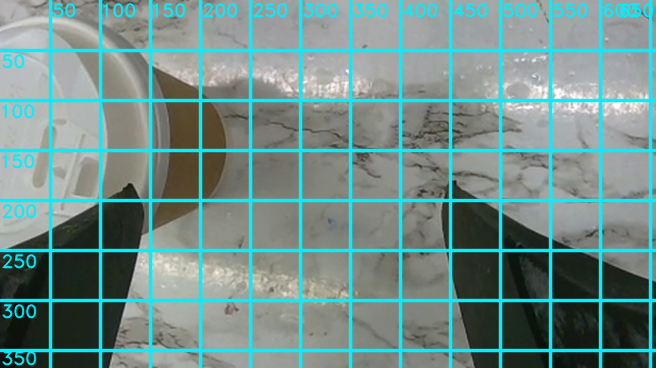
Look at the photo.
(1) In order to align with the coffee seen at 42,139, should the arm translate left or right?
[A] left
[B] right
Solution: [A] left
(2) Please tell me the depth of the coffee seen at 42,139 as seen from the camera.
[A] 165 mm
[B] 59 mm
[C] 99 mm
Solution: [A] 165 mm
